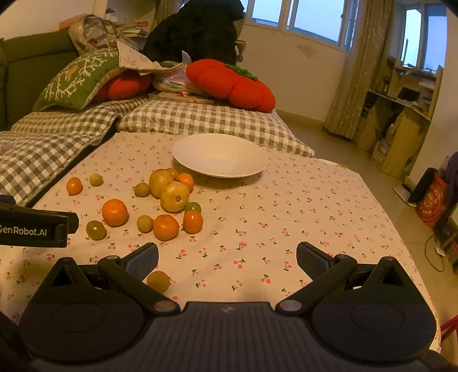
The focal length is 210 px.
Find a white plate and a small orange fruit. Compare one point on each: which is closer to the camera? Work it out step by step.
White plate: at (210, 154), depth ≈ 50.6 cm
Small orange fruit: at (115, 215), depth ≈ 28.6 cm
Depths: 28.6 < 50.6
Answer: small orange fruit
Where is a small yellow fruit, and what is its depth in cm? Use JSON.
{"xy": [145, 221], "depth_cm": 29.4}
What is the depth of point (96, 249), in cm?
25.1
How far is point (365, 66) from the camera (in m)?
1.652
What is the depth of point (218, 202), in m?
0.380
